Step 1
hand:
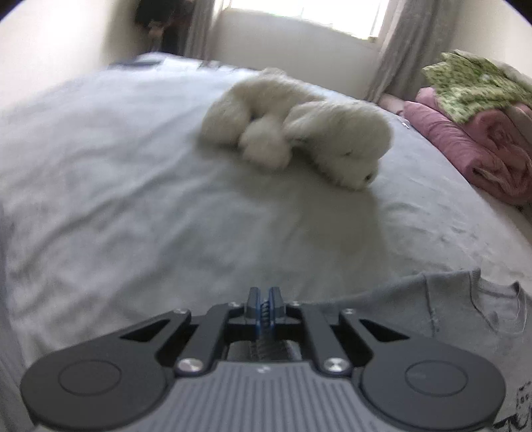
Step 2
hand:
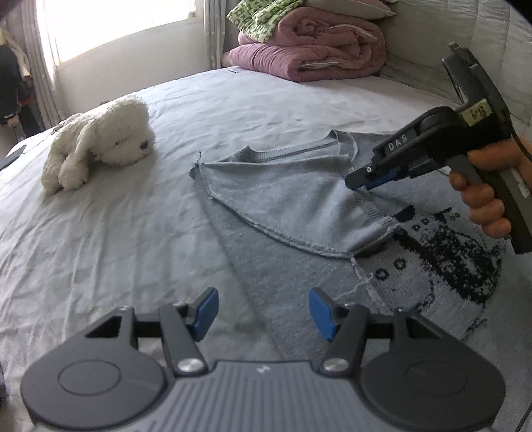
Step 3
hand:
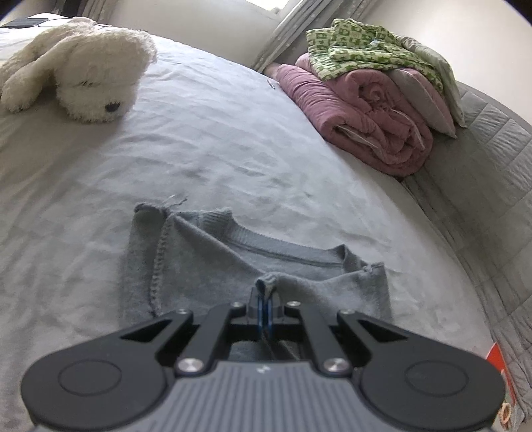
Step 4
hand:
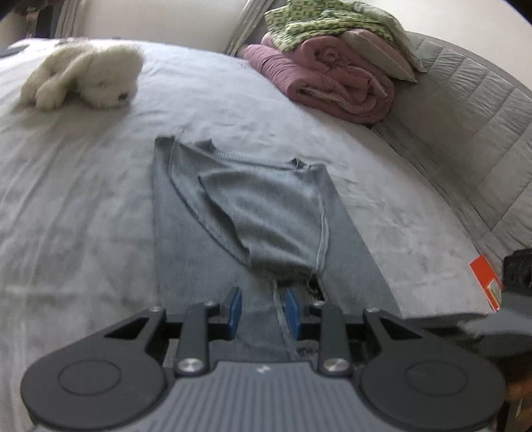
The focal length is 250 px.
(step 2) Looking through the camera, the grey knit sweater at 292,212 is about 0.244 m away.
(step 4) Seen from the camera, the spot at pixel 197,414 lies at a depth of 0.041 m.
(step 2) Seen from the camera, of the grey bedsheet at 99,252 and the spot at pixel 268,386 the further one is the grey bedsheet at 99,252.
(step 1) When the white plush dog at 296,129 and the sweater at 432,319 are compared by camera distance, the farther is the white plush dog.
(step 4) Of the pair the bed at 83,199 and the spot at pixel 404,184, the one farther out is the spot at pixel 404,184.
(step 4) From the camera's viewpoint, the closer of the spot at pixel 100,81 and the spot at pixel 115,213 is the spot at pixel 115,213.
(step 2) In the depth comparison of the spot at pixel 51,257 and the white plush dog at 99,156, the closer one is the spot at pixel 51,257.
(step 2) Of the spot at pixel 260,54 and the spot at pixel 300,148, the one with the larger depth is the spot at pixel 260,54.
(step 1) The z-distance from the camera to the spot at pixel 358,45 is 1.491 m.
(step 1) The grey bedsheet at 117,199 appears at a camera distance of 0.211 m.
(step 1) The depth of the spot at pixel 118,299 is 0.145 m.
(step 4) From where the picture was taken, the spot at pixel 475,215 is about 0.594 m away.
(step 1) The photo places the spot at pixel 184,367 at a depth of 0.059 m.
